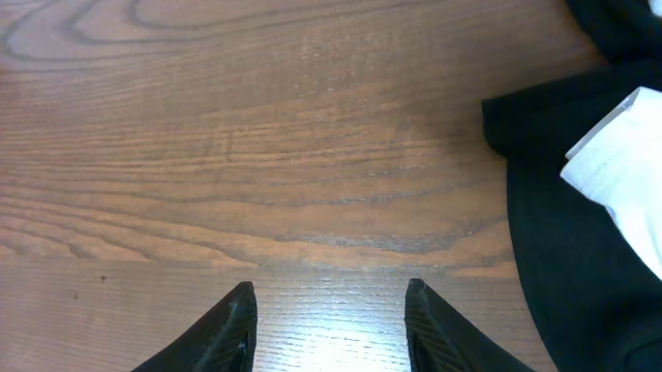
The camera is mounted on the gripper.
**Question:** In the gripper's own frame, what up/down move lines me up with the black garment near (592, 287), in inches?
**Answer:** 2.2 in down.

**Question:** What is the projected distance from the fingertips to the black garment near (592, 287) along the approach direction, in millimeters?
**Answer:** 72 mm.

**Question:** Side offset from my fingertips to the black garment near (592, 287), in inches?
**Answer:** 5.7 in right.

